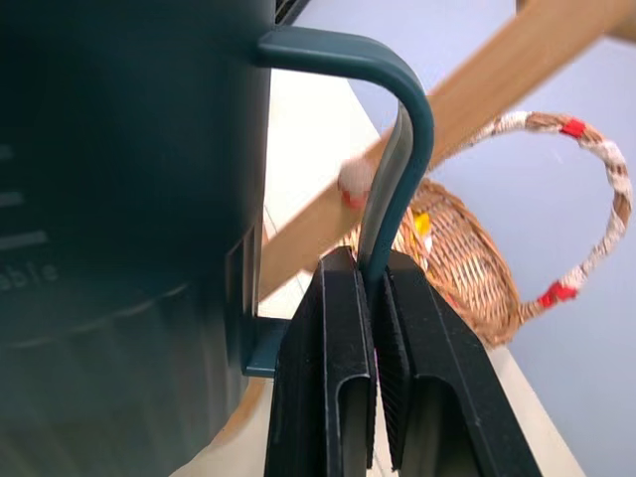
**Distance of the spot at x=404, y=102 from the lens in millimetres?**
63

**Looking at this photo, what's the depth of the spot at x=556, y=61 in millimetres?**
119

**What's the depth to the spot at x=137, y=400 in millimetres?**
82

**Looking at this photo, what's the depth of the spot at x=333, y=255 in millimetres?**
83

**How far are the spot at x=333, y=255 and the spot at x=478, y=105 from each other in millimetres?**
83

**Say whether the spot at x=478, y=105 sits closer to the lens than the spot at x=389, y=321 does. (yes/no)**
no

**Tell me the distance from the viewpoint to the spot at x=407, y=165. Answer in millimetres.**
68

